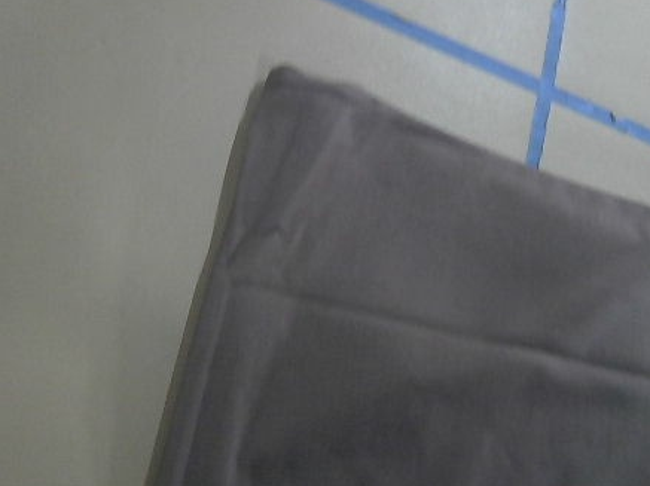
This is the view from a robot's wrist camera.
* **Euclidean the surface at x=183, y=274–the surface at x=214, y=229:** 1.0 inches
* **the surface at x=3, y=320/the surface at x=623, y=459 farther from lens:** The surface at x=623, y=459
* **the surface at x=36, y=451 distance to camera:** 11.6 inches
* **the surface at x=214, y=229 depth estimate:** 13.1 inches
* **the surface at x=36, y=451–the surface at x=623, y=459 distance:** 11.7 inches
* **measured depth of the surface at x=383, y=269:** 13.9 inches
